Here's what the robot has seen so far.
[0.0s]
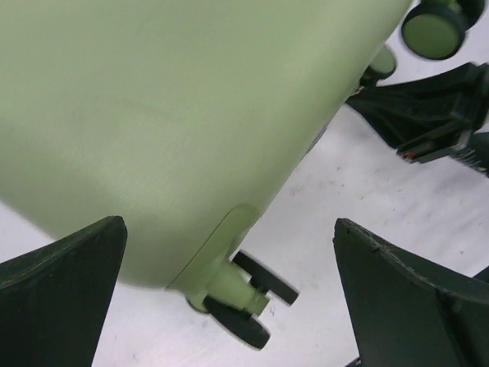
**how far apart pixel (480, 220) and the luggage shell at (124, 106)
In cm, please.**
The luggage shell at (124, 106) lies at a distance from pixel (480, 220) of about 51.9 cm.

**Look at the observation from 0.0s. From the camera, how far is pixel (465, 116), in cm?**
The depth of pixel (465, 116) is 29.7 cm.

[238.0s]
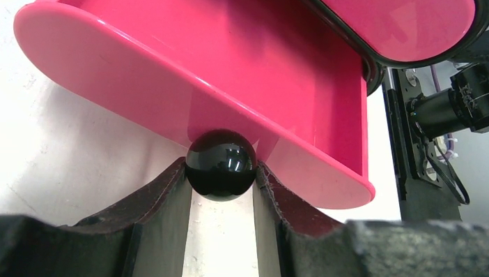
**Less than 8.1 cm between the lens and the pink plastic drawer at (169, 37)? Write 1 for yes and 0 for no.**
0

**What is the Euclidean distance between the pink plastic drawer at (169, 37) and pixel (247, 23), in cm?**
From the pink plastic drawer at (169, 37) to pixel (247, 23) it is 6.3 cm.

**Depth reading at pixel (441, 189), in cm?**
Pixel (441, 189) appears at a camera distance of 46.1 cm.

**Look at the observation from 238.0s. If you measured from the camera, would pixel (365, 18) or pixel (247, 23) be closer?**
Measured from the camera, the closer of pixel (365, 18) and pixel (247, 23) is pixel (365, 18).

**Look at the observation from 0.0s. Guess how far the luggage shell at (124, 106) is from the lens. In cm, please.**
From where the picture was taken, the luggage shell at (124, 106) is about 19.9 cm away.

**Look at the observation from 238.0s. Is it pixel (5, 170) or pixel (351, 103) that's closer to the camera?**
Between pixel (351, 103) and pixel (5, 170), the nearer to the camera turns out to be pixel (5, 170).

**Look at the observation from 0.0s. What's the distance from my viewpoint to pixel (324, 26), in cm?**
The distance between the lens and pixel (324, 26) is 23.3 cm.

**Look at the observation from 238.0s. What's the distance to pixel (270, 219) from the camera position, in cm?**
Pixel (270, 219) is at a depth of 7.8 cm.

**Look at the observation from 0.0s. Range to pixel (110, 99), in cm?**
The camera is separated from pixel (110, 99) by 19.8 cm.

